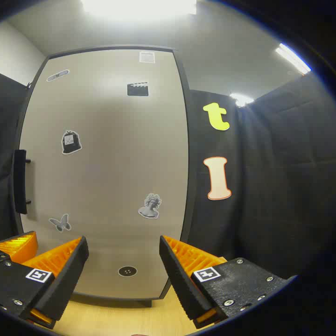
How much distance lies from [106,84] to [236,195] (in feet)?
3.166

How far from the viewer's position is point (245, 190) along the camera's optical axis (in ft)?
2.849

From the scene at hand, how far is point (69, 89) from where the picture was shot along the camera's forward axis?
0.789 feet

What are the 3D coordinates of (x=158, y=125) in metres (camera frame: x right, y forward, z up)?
(-0.015, 0.280, 0.093)

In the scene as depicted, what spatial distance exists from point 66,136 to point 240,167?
984mm

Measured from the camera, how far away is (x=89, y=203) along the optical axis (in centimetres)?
24.4

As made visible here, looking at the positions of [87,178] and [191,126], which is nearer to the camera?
[87,178]

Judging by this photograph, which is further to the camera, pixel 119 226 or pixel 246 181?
pixel 246 181

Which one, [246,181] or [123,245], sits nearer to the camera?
[123,245]

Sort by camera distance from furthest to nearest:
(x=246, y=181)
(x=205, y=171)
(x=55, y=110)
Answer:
1. (x=205, y=171)
2. (x=246, y=181)
3. (x=55, y=110)

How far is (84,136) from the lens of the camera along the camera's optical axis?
24.7 centimetres

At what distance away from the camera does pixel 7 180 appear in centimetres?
50.6

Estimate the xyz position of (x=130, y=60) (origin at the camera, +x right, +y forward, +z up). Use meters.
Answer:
(-0.065, 0.279, 0.307)

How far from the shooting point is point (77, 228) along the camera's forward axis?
235 mm

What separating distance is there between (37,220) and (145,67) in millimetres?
476

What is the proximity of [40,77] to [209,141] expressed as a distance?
1.198 meters

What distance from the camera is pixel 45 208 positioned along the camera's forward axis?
0.218m

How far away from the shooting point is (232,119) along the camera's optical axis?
41.05 inches

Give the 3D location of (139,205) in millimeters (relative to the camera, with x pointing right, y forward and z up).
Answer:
(-51, 266, -78)

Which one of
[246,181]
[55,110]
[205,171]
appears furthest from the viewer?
[205,171]

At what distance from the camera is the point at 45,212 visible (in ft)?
0.712

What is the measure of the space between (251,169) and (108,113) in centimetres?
89.1

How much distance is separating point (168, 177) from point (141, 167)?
5.5 cm
